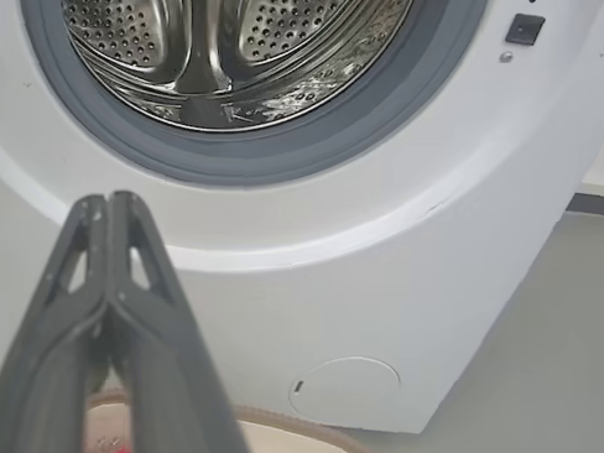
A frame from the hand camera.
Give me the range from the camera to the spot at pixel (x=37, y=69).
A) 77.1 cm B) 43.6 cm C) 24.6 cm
B)
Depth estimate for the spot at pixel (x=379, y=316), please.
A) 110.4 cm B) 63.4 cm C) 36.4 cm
B)
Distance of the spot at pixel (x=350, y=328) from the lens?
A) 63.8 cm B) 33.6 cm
A)
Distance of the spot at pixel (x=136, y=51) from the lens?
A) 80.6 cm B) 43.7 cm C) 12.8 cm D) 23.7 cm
A)
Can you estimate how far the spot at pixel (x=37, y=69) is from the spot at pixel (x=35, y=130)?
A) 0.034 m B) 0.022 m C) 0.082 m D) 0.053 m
D)
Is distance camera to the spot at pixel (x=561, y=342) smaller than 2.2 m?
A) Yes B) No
A)
